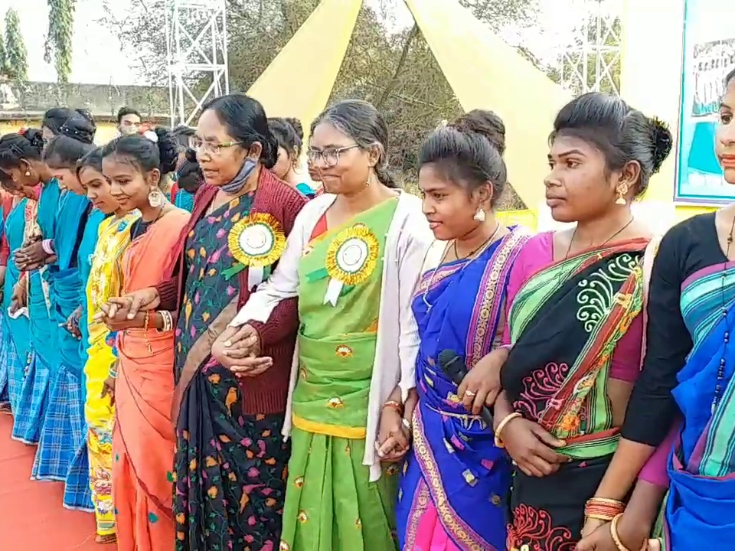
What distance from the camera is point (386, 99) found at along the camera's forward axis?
1568cm

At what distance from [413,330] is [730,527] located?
1.08m

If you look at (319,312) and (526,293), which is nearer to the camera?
(526,293)

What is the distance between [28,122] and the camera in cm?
1759

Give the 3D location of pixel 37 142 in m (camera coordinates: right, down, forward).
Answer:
(-2.07, -0.83, 4.72)

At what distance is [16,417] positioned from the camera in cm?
498

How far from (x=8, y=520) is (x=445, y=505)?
9.33 feet

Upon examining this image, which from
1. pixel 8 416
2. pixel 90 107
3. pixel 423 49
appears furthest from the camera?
pixel 90 107

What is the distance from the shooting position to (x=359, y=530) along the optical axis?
2.24 metres

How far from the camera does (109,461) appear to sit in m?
3.27

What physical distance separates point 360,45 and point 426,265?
14164 millimetres

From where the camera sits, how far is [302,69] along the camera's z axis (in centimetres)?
769

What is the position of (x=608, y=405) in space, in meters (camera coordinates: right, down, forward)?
(0.50, 0.27, 1.55)

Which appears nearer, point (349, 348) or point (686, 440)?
point (686, 440)

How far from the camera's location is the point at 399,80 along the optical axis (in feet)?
51.2

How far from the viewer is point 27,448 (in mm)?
4874

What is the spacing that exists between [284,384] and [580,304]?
48.0 inches

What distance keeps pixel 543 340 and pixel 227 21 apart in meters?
15.9

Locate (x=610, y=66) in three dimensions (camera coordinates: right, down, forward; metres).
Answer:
(3.52, -3.03, 10.72)

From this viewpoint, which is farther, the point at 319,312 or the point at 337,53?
the point at 337,53

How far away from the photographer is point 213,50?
10.6 meters

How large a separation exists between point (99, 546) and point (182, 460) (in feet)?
4.07

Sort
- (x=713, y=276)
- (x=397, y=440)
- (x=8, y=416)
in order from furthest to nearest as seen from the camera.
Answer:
(x=8, y=416)
(x=397, y=440)
(x=713, y=276)
